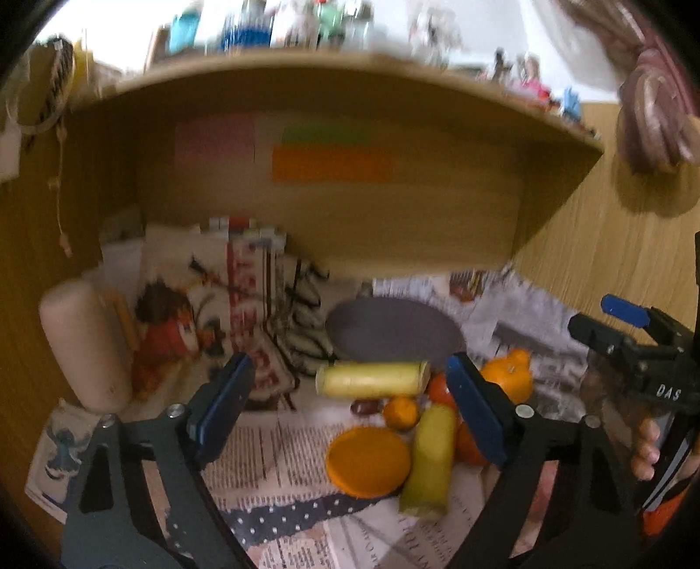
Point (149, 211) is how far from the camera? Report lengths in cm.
37.0 centimeters.
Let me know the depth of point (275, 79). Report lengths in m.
0.211 meters.
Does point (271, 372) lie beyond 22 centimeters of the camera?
Yes.
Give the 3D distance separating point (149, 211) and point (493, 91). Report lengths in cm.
54.4 centimeters.
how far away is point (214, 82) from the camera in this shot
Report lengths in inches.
7.5 inches.
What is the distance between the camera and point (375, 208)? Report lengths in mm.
460 millimeters.
